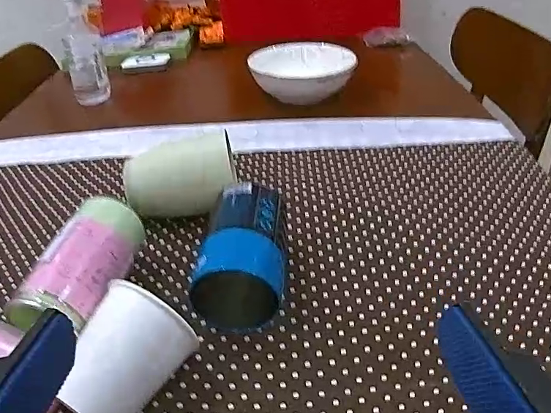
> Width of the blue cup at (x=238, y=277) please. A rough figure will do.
Approx. 63 mm.
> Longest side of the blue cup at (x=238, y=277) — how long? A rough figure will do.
Approx. 120 mm.
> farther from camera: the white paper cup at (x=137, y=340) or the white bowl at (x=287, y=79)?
The white bowl.
